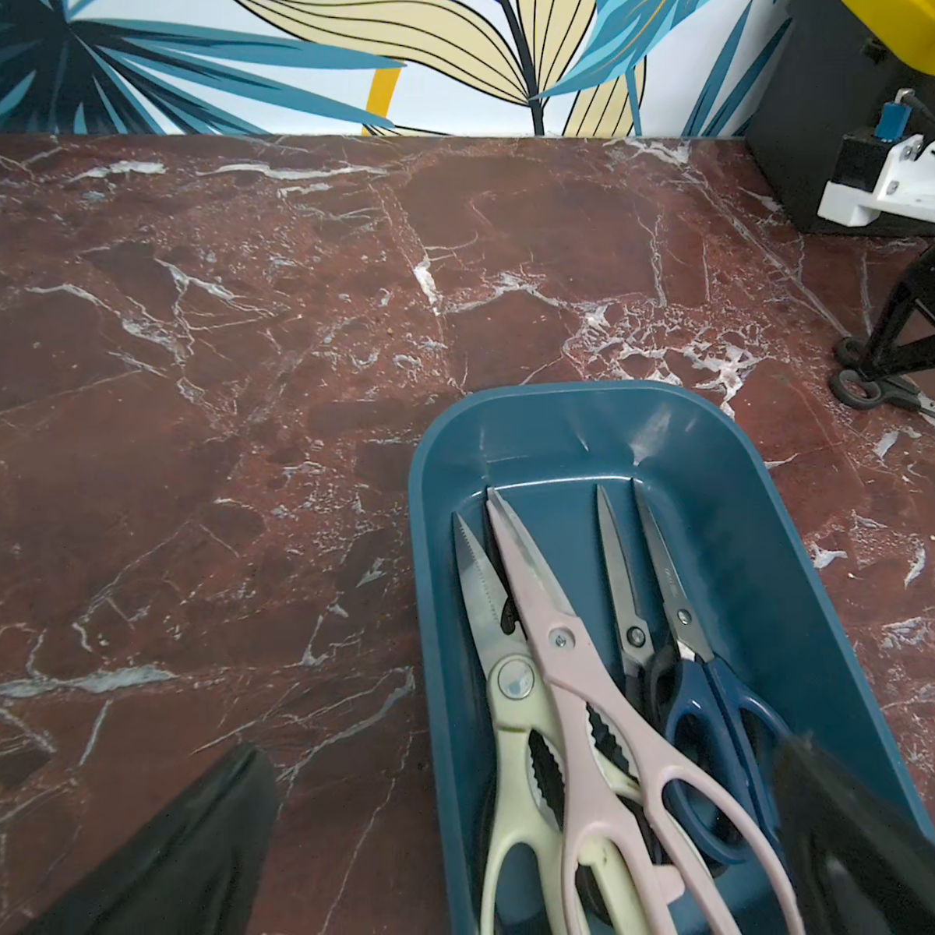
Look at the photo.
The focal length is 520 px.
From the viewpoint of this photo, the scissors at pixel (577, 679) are 217 mm away.
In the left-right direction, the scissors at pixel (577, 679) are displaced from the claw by 23 mm right.
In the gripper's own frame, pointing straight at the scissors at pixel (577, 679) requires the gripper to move down.
